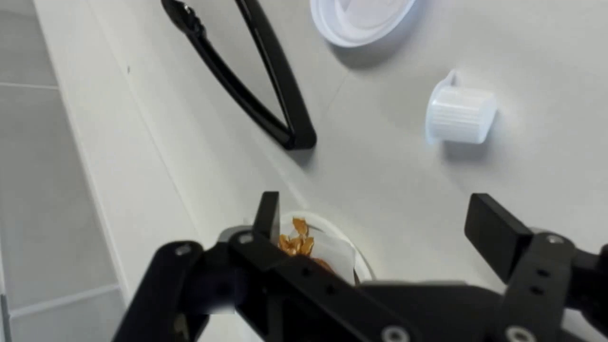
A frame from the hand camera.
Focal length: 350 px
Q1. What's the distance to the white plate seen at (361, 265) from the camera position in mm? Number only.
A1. 276

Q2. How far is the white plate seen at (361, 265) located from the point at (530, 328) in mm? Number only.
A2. 210

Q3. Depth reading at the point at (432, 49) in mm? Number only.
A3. 222

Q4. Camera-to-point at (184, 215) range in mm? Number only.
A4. 507

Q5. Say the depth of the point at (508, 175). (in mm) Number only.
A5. 193

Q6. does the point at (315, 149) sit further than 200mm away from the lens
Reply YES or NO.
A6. YES

